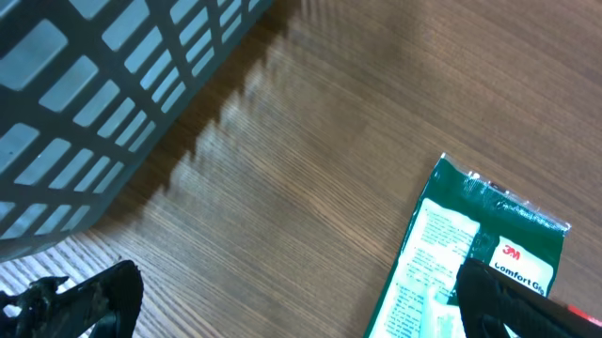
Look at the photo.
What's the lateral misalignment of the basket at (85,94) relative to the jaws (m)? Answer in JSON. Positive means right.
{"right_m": -0.103}

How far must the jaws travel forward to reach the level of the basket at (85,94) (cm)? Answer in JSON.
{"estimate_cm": 7.5}

